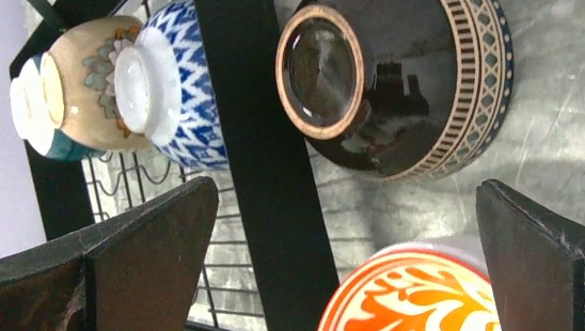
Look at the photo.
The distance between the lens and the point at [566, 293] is 0.079 m.
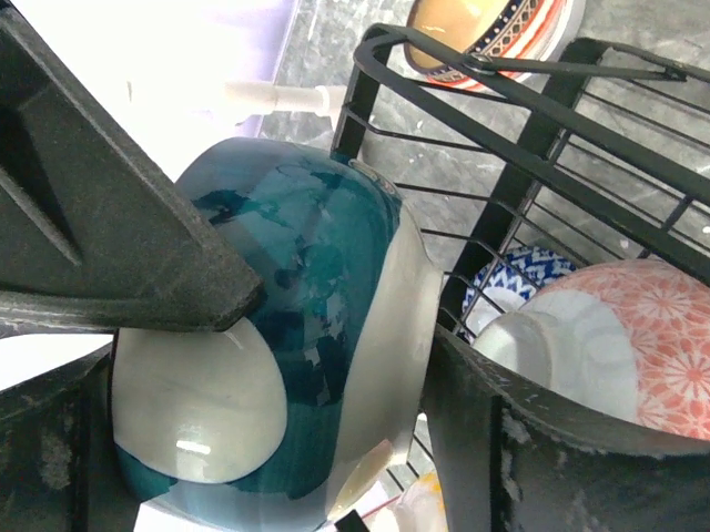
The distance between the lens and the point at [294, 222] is 0.102 m.
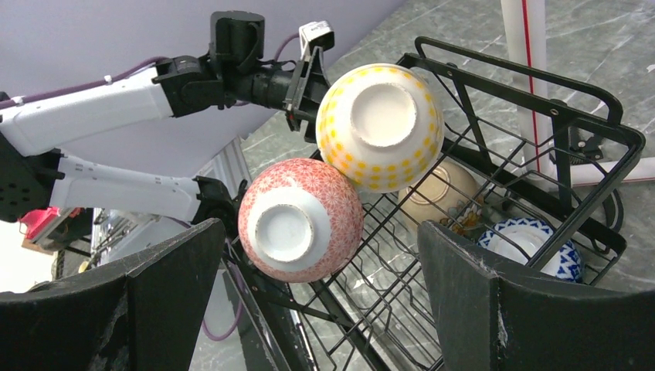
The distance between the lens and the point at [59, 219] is 1.252 m.
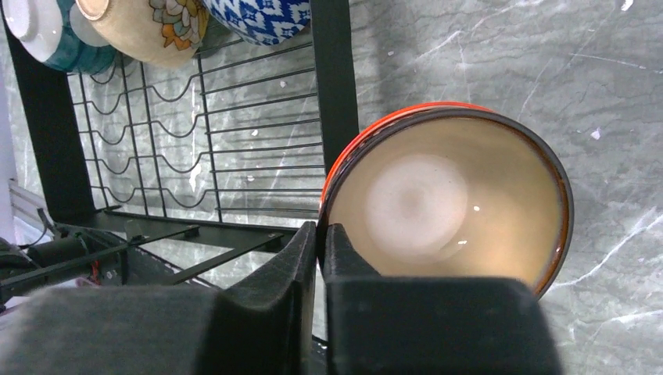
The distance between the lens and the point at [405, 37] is 0.232 m.
